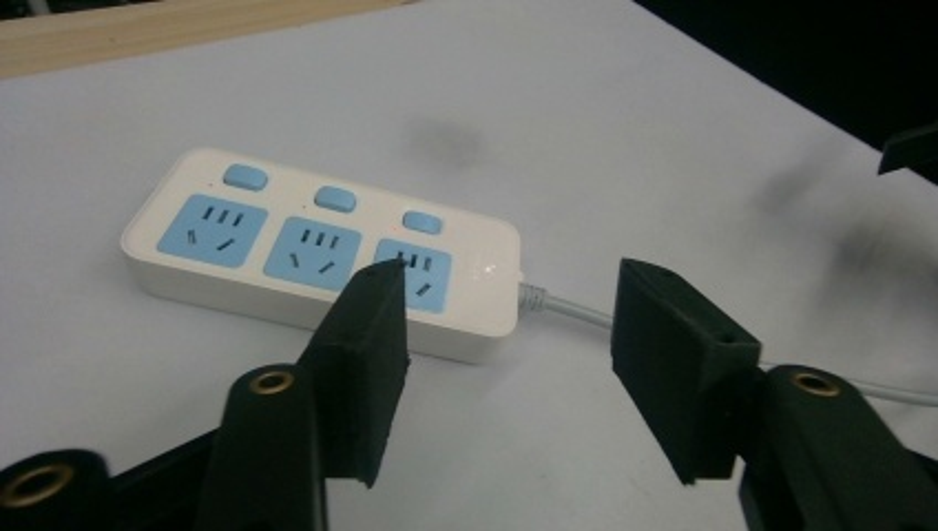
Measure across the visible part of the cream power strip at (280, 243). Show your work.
Real span: about 16.5 cm
Edges: (141, 212), (517, 296)
Apparent span = sqrt((517 - 141)^2 + (296 - 212)^2) = 385 px
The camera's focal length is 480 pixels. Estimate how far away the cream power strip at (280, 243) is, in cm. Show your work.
Distance from the camera = focal length * real span / apparent span = 480 * 16.5 / 385 = 20.6 cm
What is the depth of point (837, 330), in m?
0.304
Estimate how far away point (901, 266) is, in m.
0.364
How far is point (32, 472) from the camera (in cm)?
5.4
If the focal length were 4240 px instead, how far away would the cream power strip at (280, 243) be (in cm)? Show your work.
Distance from the camera = focal length * real span / apparent span = 4240 * 16.5 / 385 = 181.7 cm
